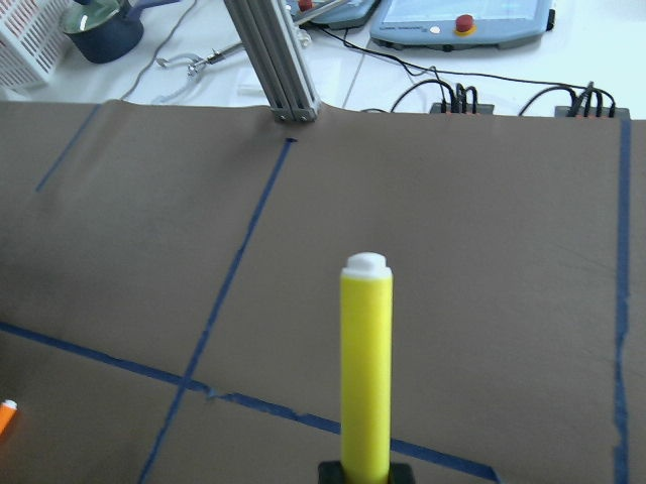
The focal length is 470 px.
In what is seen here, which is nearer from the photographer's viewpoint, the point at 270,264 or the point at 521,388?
the point at 521,388

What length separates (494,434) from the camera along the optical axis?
39.1cm

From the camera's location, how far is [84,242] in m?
0.644

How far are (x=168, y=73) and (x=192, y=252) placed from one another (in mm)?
591

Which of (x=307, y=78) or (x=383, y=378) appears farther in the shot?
(x=307, y=78)

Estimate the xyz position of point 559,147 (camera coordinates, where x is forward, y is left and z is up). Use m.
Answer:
(0.529, -0.267, 0.105)

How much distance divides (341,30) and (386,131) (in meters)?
0.419

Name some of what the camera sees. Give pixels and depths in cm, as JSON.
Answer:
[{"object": "yellow pen", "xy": [365, 374], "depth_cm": 13.0}]

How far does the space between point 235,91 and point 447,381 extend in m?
0.702

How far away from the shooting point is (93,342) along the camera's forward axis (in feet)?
1.797

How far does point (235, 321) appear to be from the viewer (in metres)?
0.515

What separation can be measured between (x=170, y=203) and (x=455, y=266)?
1.283 ft

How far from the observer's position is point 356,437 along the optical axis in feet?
0.436

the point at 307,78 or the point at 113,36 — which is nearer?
the point at 307,78

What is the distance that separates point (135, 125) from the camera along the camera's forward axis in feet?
2.497

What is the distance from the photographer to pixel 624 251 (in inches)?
17.59

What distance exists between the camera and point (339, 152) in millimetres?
611

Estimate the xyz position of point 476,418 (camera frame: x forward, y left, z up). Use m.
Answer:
(0.401, -0.131, -0.154)
